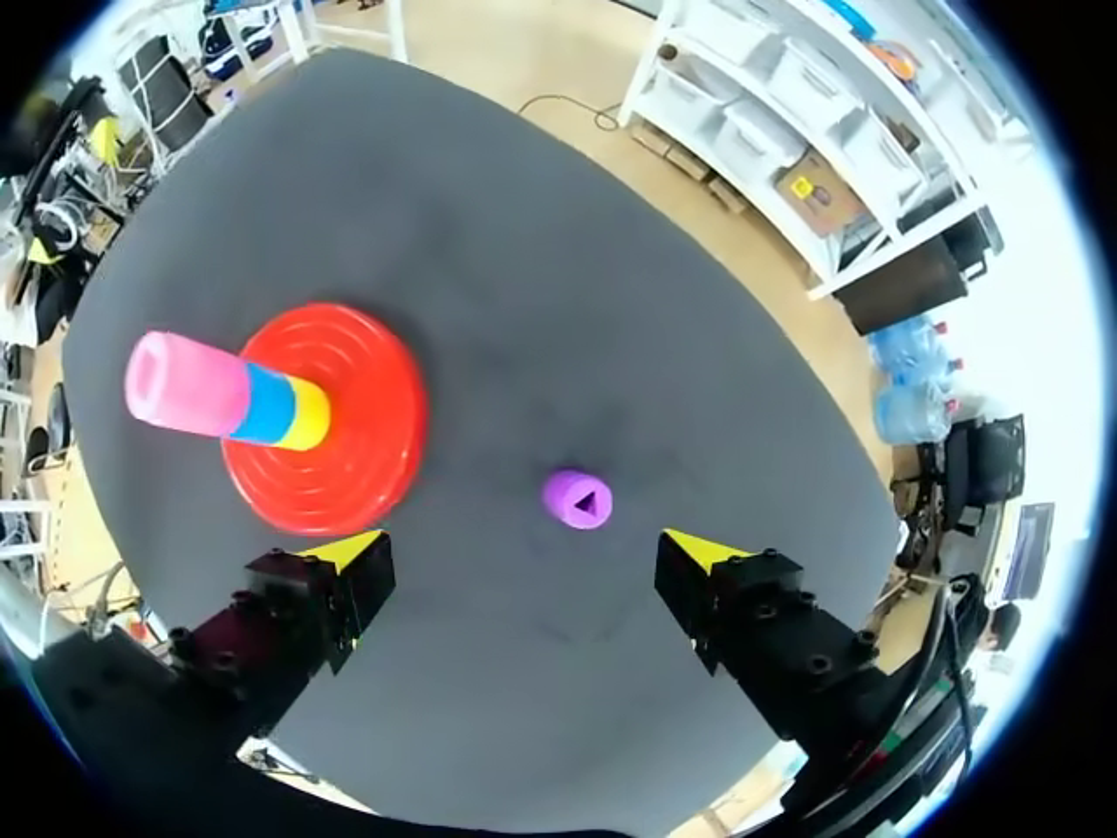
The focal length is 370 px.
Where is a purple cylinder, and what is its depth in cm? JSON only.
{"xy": [580, 498], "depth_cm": 20.8}
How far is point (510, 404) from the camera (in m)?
0.264
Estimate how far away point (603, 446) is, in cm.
26.8
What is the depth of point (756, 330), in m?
0.300
